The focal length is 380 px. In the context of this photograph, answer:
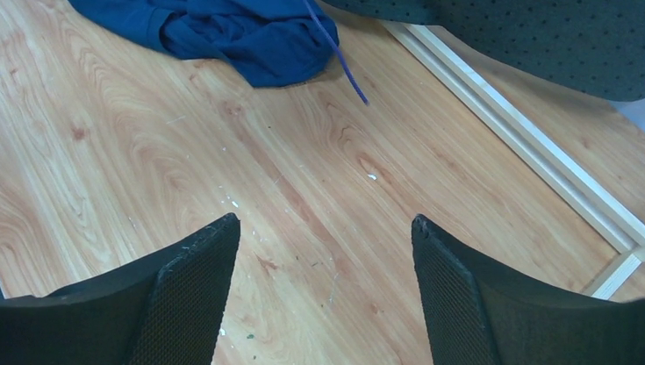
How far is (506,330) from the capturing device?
0.06 m

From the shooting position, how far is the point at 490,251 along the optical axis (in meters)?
0.40

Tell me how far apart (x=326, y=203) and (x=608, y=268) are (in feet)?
1.02

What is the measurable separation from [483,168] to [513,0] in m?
0.19

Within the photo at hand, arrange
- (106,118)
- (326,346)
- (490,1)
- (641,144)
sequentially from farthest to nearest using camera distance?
(641,144), (106,118), (490,1), (326,346)

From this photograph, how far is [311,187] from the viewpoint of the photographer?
418mm

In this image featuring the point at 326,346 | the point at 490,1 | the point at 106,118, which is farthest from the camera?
the point at 106,118

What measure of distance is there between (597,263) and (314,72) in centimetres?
39.2

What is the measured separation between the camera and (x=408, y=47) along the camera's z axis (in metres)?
0.52

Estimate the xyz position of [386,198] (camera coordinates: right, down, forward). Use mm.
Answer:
(72, 18, 417)

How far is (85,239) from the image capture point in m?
0.38

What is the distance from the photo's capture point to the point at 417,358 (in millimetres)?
344

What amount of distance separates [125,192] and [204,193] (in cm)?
8.1

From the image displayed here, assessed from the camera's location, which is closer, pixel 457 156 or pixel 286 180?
pixel 286 180

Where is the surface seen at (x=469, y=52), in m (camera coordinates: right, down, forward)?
(0.212, -0.187, 0.525)

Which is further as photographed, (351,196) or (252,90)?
(252,90)

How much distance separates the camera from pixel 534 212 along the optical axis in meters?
0.42

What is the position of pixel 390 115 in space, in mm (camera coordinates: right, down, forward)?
(86, -85, 470)

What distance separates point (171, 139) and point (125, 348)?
0.40m

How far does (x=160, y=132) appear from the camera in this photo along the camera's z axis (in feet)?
1.44

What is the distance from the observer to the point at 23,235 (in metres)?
0.38

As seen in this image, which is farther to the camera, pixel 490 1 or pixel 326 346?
pixel 490 1

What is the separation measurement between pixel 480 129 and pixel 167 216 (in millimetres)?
381
